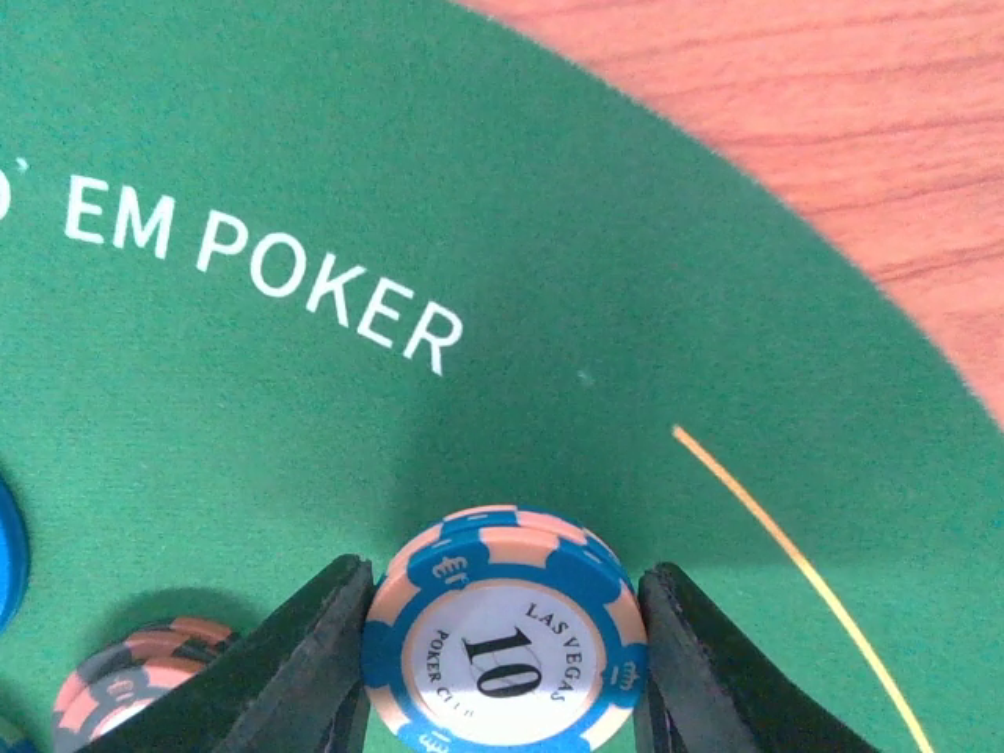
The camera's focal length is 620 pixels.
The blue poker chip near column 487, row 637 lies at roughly 88 mm from the camera.
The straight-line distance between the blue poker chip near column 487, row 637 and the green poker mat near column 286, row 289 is 64 mm.
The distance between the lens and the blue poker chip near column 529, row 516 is 91 mm.
